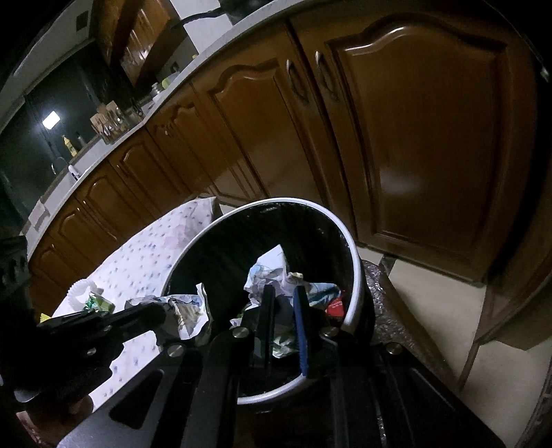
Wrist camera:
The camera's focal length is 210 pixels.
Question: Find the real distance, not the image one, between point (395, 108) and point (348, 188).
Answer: 280 mm

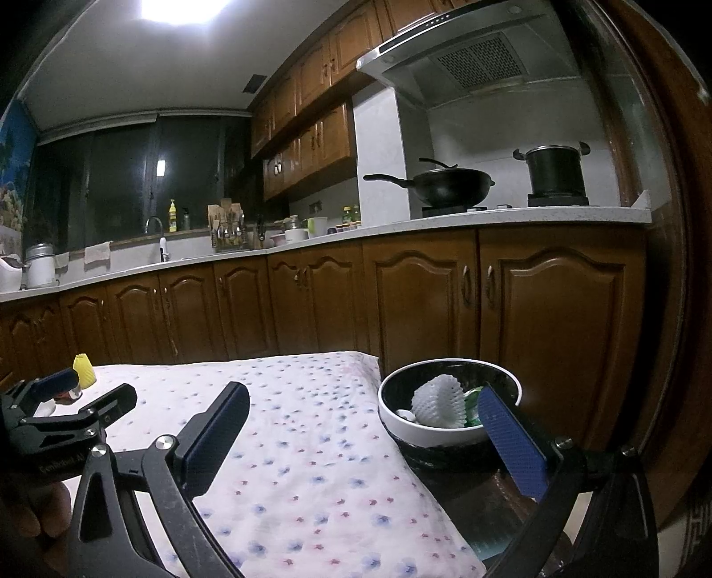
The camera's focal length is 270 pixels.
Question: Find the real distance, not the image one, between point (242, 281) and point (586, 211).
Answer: 1703 mm

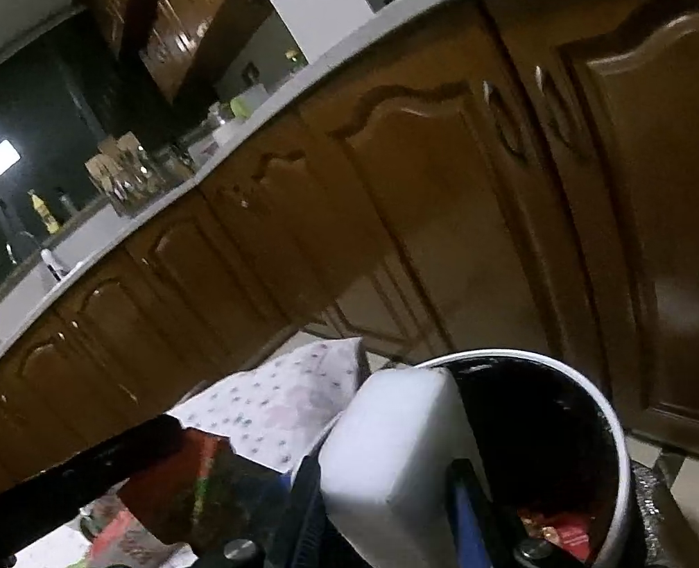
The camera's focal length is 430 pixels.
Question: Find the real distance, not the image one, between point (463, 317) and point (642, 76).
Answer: 590 mm

